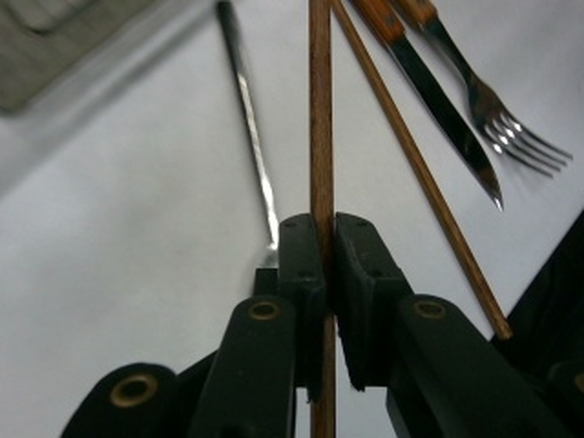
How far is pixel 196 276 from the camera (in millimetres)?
184

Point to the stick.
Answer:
(320, 137)

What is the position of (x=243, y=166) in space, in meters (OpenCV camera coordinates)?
(-0.024, -0.026, 0.195)

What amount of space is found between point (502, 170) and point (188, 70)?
0.578ft

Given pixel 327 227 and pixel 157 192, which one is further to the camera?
pixel 157 192

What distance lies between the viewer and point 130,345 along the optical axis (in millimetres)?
175

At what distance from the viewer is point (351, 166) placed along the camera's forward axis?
0.205 metres

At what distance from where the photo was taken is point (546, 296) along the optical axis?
0.212m

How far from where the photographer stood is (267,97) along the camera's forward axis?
202 millimetres

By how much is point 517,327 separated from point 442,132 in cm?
11.1

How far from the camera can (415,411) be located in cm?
5.9

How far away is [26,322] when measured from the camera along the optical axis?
0.554ft

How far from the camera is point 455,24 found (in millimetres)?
228

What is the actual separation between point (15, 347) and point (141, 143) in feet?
0.342

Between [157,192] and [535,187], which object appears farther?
[535,187]

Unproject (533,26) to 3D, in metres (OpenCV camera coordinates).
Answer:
(0.146, -0.116, 0.237)

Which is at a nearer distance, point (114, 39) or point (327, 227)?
point (327, 227)

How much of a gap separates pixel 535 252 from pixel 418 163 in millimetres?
82
